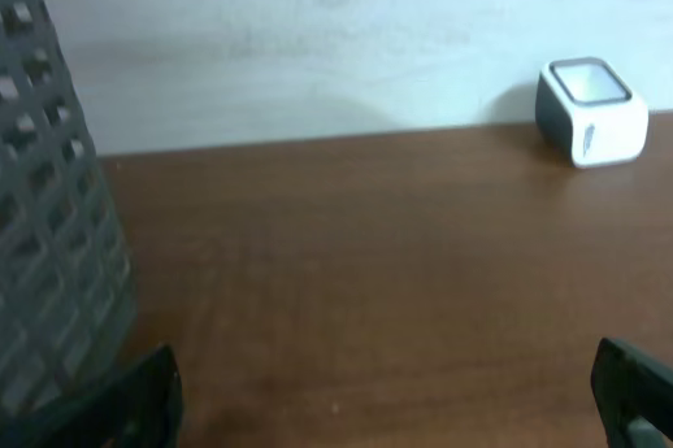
How far must the arm move sideways so the gripper is aligned with the grey basket at pixel <53, 311>?
A: 174 millimetres left
B: 174 millimetres right
Answer: A: 174 millimetres left
How far forward along the approach axis does the grey basket at pixel <53, 311> sit relative to the gripper's fingertips?
A: 153 millimetres
B: 228 millimetres
C: 340 millimetres
D: 102 millimetres
Answer: D: 102 millimetres
